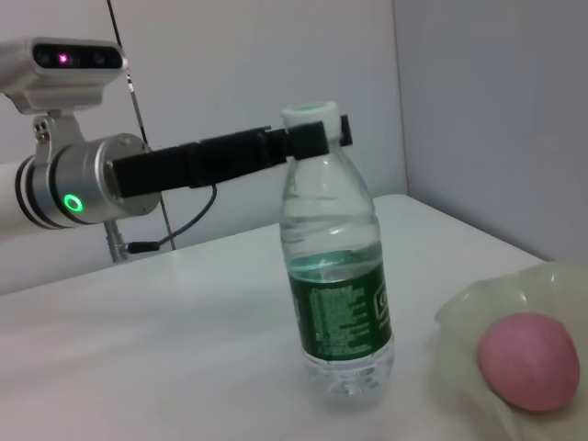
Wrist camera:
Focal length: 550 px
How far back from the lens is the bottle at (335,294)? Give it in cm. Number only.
34

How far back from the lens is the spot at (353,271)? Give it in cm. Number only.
34

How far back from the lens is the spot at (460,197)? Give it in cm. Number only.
73

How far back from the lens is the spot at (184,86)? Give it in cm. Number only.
71

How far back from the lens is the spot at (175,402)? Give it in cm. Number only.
45

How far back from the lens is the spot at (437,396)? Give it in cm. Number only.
42

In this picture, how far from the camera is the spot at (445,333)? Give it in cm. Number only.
41

